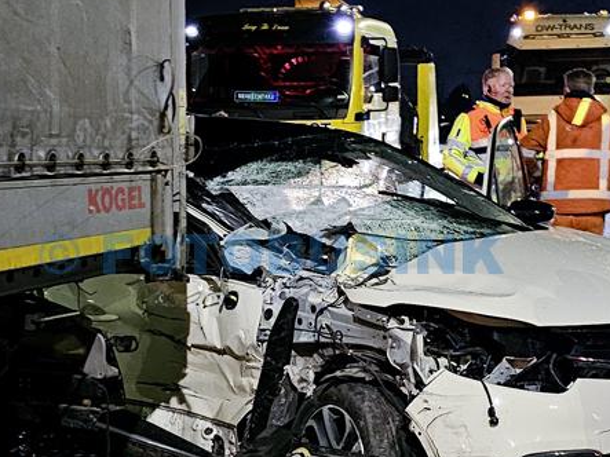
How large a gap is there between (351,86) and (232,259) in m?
6.37

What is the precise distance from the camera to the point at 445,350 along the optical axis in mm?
3654

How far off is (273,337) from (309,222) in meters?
0.81

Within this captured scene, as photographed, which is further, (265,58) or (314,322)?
(265,58)

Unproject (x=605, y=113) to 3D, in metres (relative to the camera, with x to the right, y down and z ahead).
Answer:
(2.18, -0.83, 6.86)

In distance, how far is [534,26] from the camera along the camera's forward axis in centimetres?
1619

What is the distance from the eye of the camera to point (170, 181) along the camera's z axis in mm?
3606

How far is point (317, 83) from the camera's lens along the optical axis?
10.2 m

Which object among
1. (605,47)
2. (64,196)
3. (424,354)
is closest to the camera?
(64,196)

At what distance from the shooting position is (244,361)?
4.00 meters

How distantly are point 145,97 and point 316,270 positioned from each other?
1.11 metres

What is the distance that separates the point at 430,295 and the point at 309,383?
63 cm

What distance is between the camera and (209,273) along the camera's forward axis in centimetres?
410

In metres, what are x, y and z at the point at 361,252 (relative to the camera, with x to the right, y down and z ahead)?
(0.25, 0.11, 4.22)

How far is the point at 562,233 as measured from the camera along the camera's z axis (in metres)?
4.98

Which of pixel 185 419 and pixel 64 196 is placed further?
pixel 185 419

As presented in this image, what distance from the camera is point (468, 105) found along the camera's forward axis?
15.3 m

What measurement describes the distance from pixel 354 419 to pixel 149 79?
152 centimetres

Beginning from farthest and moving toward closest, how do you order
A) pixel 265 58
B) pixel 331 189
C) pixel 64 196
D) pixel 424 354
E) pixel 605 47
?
pixel 605 47 > pixel 265 58 > pixel 331 189 > pixel 424 354 > pixel 64 196

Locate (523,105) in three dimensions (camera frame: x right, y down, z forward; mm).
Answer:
(3708, -2087, 15991)

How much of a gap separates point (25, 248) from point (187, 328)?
55.6 inches

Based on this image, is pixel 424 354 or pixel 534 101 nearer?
pixel 424 354

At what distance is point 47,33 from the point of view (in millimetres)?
2948
